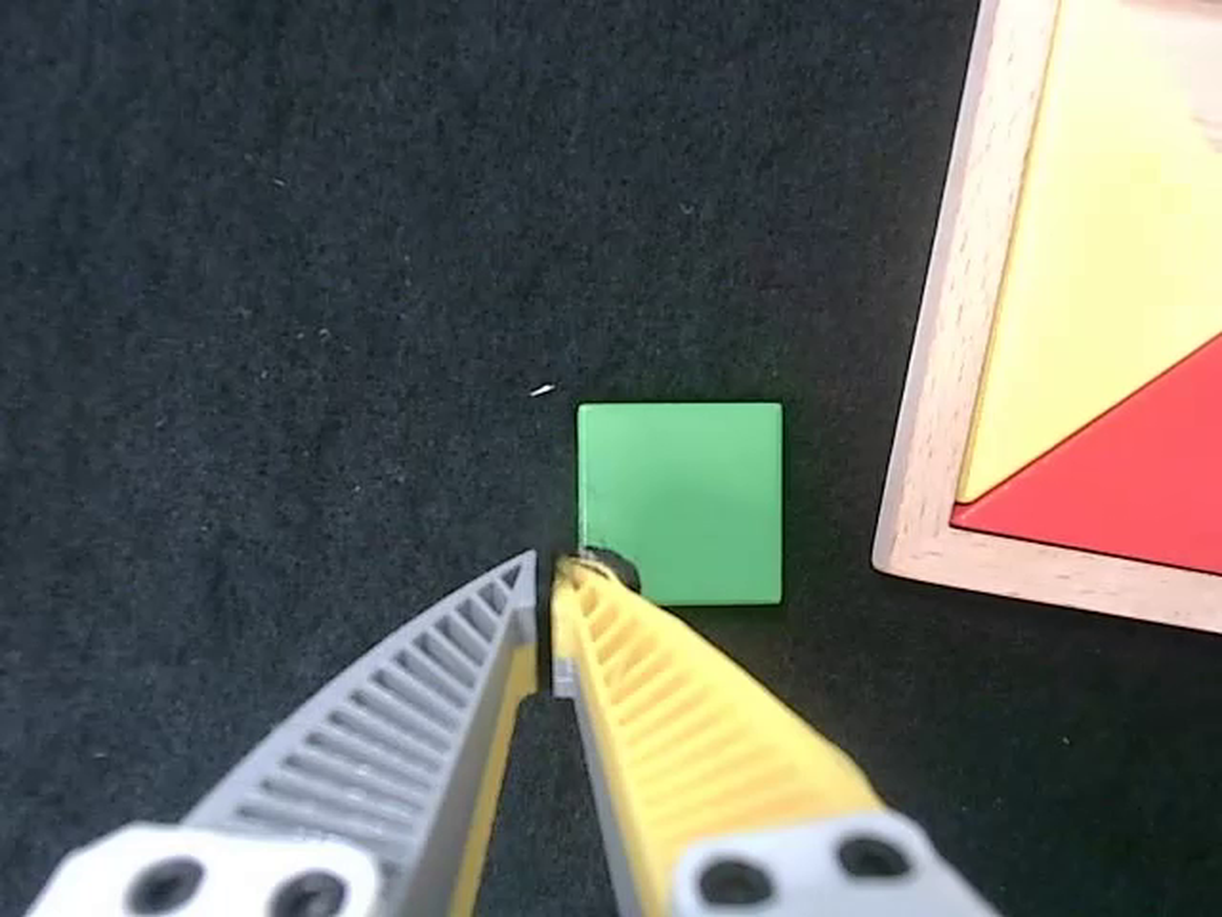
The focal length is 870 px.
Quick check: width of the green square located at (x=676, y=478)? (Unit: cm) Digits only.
3.4
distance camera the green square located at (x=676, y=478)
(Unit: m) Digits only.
0.149
